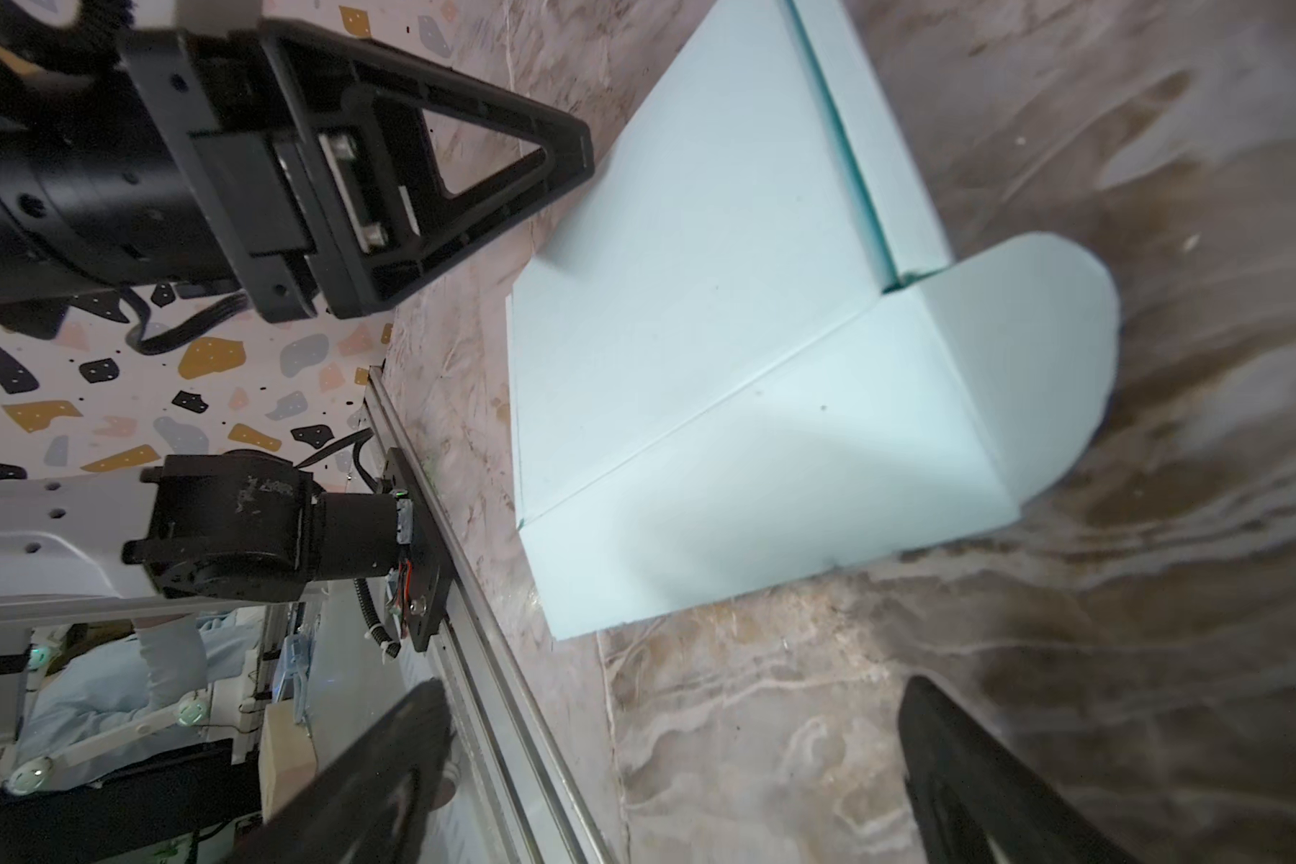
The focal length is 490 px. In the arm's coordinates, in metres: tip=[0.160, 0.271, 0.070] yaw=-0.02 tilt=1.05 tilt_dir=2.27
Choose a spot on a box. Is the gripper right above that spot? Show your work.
Box: pixel (740, 337)
Where the gripper would land: (824, 661)
Gap right in the picture ~ 0.013 m (as if seen from straight overhead; perspective puts the point's pixel left of the landing spot)
Gap up in the picture ~ 0.070 m
Picture right, in the arm's axes = (cos(yaw), sin(yaw)) = (cos(-0.02), sin(-0.02)) = (1.000, -0.020)
Picture up, in the arm's axes = (-sin(yaw), cos(yaw)) = (0.020, 1.000)
Move = gap right * picture right + gap up * picture up = 0.013 * (1.000, -0.020) + 0.070 * (0.020, 1.000) = (0.014, 0.070) m
Goal = tip + move = (0.160, 0.271) + (0.014, 0.070) = (0.174, 0.341) m
Length of the move = sqrt(0.014**2 + 0.070**2) = 0.071 m
Lined up (within 0.02 m)? 0.071 >= 0.02, so no
